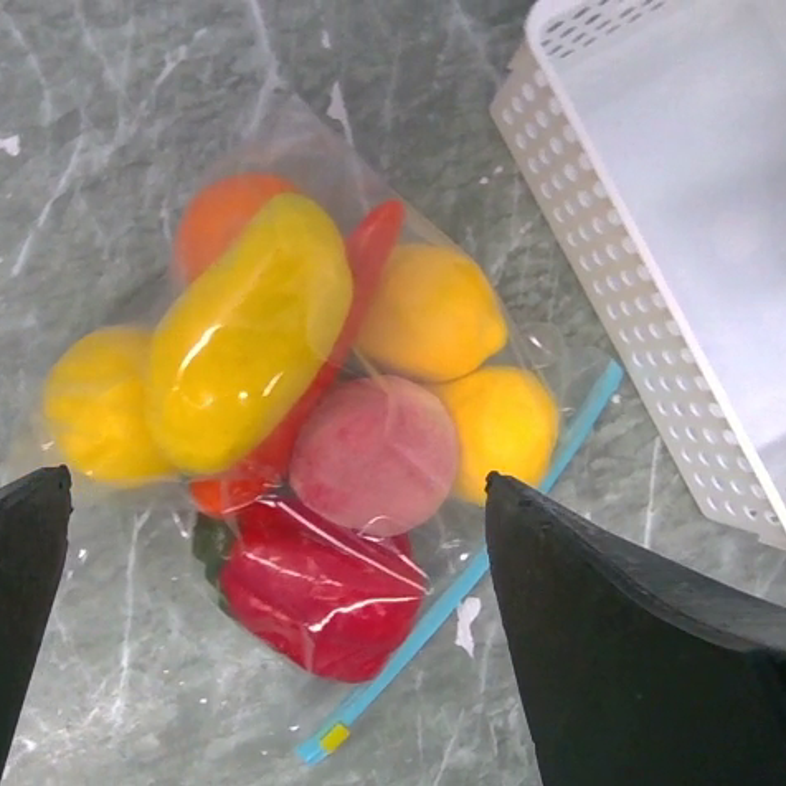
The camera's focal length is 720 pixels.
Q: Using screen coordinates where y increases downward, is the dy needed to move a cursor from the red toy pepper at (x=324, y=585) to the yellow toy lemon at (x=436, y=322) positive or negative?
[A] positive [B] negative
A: [B] negative
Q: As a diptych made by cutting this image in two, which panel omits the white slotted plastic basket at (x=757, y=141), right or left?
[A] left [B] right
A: [A] left
